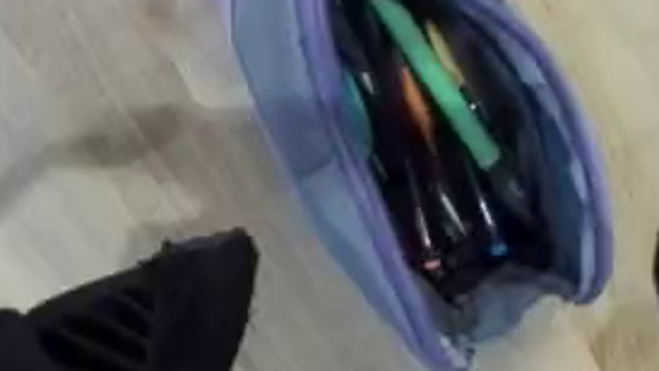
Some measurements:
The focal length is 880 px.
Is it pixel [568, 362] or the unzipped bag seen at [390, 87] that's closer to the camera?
unzipped bag seen at [390, 87]
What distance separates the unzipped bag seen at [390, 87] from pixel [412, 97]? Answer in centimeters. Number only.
0.9
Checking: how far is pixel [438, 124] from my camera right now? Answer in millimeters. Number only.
347
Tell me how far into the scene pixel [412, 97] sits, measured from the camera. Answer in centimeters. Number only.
34.9
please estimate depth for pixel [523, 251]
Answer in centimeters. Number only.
35.5
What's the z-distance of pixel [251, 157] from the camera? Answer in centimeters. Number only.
37.4
